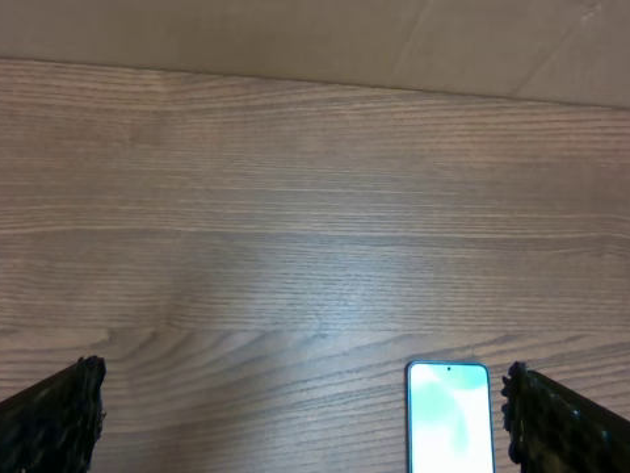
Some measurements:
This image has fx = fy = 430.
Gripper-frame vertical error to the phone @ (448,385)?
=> down: 21.3 cm
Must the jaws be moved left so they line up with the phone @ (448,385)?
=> no
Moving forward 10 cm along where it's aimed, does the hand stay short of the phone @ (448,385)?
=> yes
